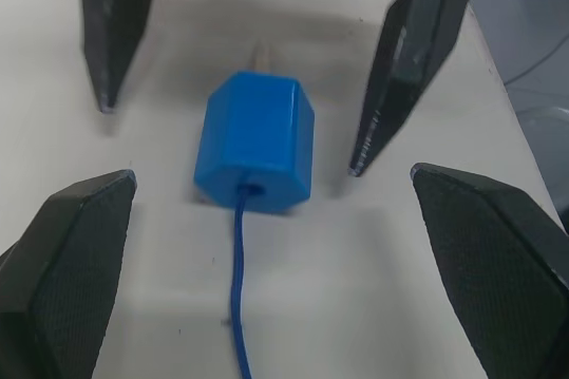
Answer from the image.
open gripper how much for the blue block (centimetres)?
Around 3.1 centimeters, I'd say.
